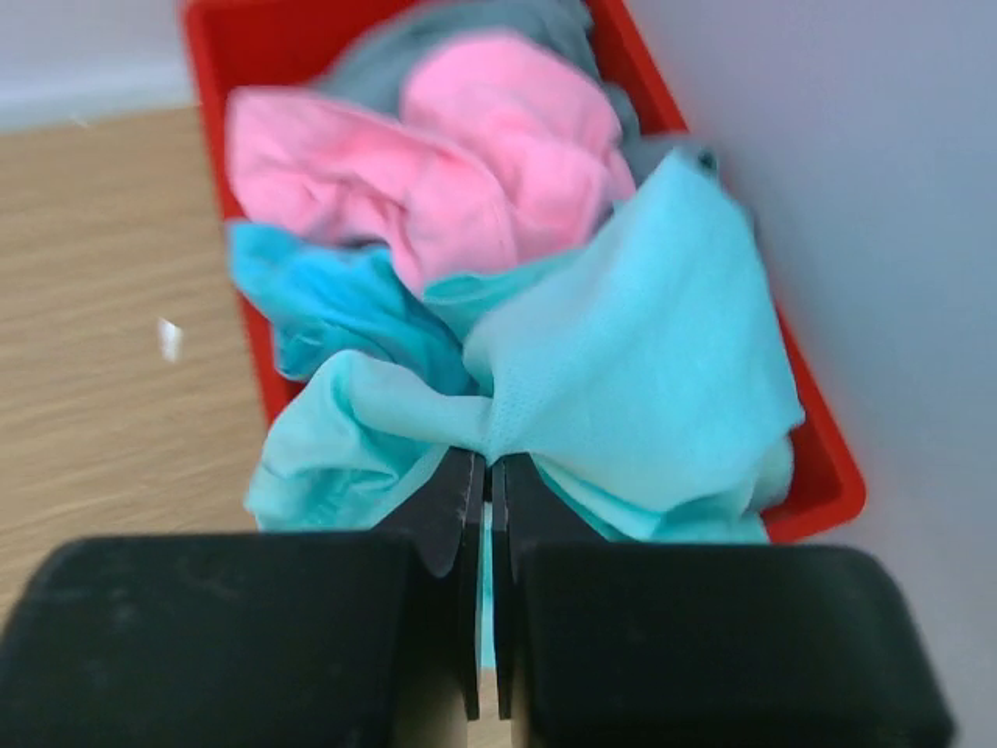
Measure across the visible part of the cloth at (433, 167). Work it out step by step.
Real size ≈ 22.4 cm
Opposite edges: (245, 211), (618, 124)
Apparent size = √((618 − 245)² + (211 − 124)²) = 383 px
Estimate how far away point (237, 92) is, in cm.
42.1
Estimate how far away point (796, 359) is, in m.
0.342
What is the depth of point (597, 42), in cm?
43.8
